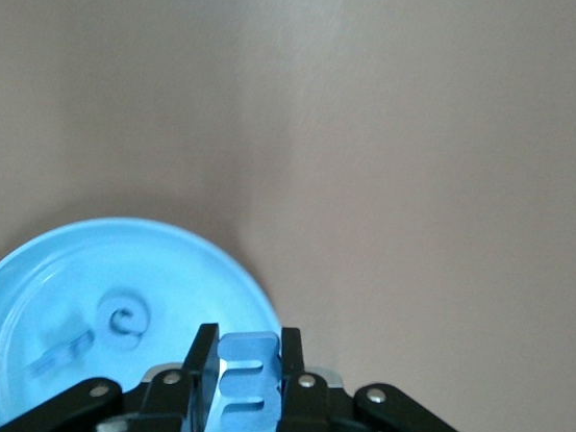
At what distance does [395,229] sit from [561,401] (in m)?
0.172

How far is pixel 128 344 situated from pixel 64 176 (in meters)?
0.111

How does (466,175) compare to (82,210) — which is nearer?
(82,210)

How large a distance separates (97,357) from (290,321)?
0.404ft

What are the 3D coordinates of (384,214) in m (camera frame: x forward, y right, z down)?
(0.269, 0.064, -0.001)

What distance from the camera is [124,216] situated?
0.251 metres

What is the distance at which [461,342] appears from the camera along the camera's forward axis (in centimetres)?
27.9

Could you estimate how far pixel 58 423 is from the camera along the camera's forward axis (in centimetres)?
9.5

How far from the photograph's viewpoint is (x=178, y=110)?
0.825 feet

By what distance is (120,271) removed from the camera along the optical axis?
0.804 feet

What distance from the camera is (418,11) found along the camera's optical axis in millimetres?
265

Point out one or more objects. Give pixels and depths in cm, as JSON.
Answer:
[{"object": "blue letter", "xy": [248, 380], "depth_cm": 14.6}]

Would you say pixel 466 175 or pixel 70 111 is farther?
pixel 466 175

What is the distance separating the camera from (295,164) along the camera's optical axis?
0.857 ft

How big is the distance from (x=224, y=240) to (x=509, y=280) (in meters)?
0.197

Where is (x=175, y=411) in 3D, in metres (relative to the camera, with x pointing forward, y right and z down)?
(0.097, -0.027, 0.047)

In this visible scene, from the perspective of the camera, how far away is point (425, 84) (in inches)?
10.56
